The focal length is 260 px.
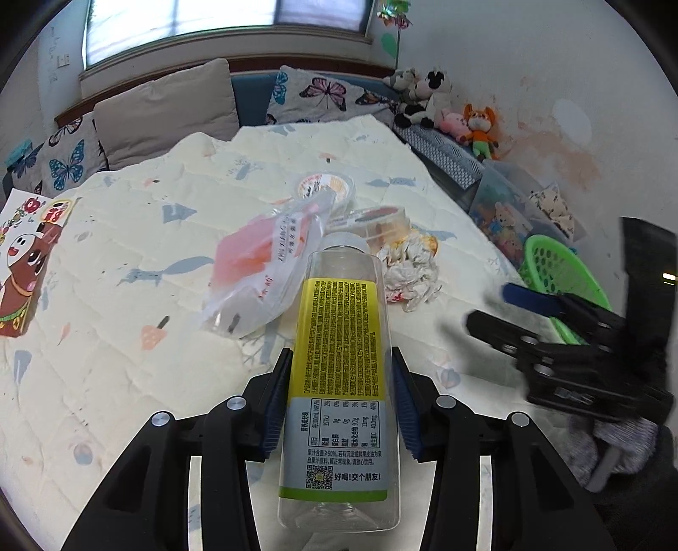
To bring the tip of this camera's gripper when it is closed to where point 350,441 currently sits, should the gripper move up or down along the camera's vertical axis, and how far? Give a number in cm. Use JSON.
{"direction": "down", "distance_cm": 1.9}

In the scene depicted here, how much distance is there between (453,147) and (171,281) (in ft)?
3.768

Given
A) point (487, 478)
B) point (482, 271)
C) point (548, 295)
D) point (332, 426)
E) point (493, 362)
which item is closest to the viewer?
point (332, 426)

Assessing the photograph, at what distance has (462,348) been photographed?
20.8 cm

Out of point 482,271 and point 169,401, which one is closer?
point 169,401

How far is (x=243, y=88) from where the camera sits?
79.6 centimetres

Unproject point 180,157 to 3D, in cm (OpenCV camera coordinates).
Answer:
(-25.4, -21.0, 32.6)

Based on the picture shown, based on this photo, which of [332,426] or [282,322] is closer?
[332,426]

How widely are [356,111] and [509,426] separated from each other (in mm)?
1218

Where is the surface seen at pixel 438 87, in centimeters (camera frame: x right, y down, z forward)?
(47.8, -95.6, 90.4)

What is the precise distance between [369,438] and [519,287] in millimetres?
190

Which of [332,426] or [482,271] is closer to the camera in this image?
[332,426]

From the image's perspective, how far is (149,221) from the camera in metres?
0.241

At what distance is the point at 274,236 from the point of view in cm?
16.1

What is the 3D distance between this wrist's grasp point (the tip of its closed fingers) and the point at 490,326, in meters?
0.096

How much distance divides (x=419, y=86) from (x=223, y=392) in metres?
1.414

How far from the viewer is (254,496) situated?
0.389ft

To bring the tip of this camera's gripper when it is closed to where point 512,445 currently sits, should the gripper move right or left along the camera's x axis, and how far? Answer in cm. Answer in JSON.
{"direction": "right", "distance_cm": 5.2}

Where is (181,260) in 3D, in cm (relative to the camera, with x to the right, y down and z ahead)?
(-15.0, -2.6, 21.7)

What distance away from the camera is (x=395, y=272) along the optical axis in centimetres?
19.2

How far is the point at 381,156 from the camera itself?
0.401 metres

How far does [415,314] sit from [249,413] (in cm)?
17.6

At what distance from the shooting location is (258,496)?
11.9 centimetres

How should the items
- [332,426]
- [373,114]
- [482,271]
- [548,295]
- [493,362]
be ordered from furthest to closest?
[373,114] → [482,271] → [493,362] → [548,295] → [332,426]

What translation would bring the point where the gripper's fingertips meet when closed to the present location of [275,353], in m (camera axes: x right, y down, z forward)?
(-0.045, 0.012, 0.051)

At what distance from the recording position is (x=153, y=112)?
0.616 m

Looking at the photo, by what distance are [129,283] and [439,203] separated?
400 millimetres
